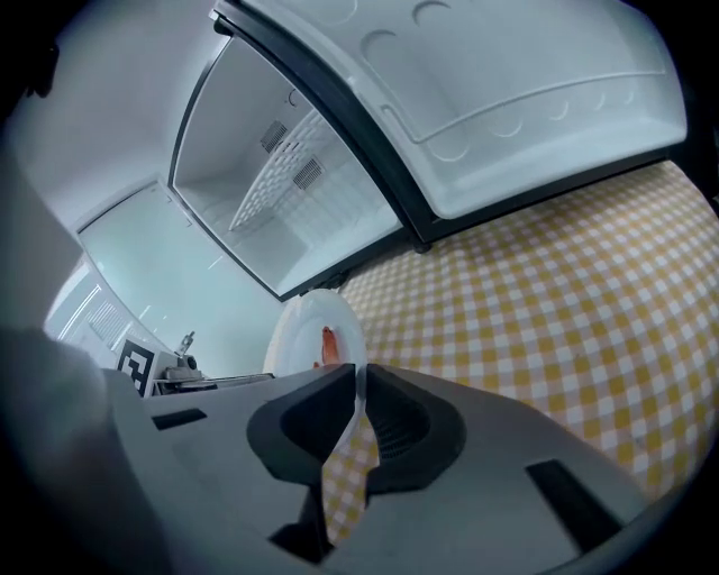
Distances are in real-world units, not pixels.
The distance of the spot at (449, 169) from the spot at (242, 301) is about one hundred seventy-six centimetres.
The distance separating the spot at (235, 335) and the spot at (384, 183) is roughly one hundred sixty-six centimetres.
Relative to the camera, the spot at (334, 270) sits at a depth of thirty-four centimetres.
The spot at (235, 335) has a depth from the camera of one hundred twenty-five centimetres.
